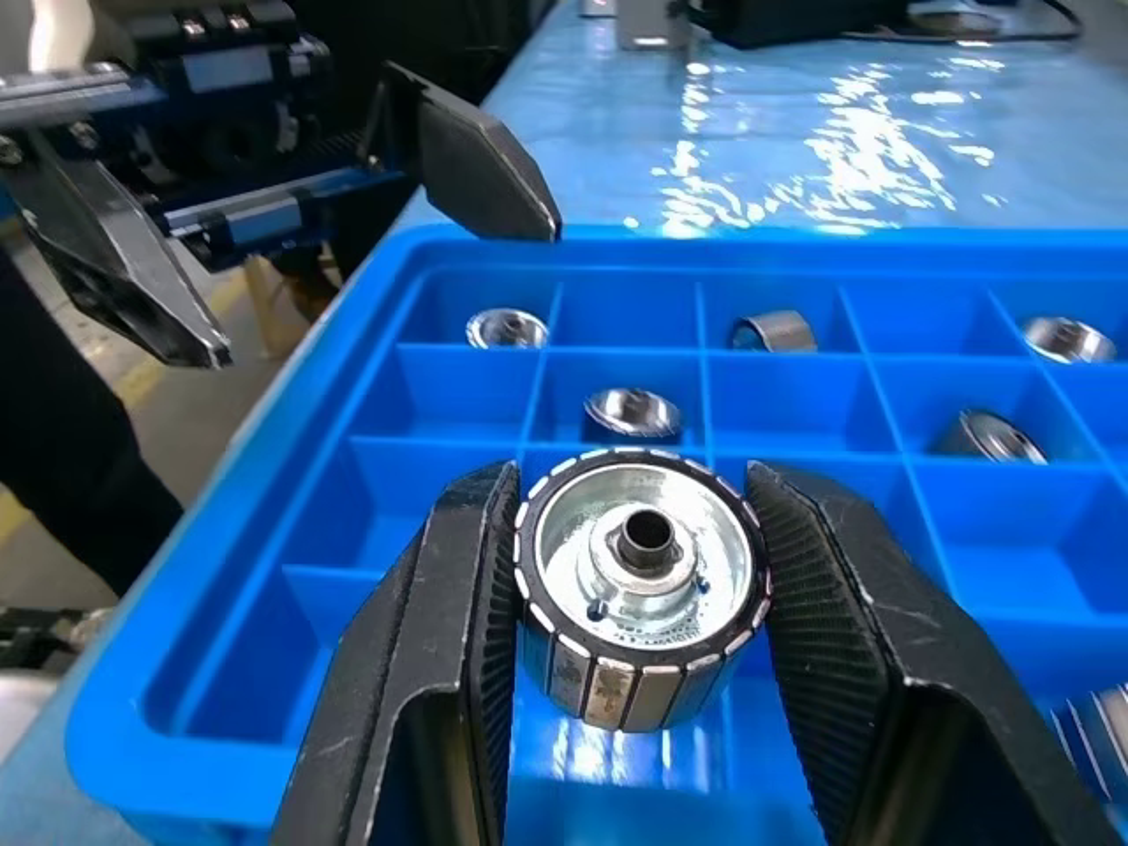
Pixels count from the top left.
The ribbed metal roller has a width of 31 millimeters.
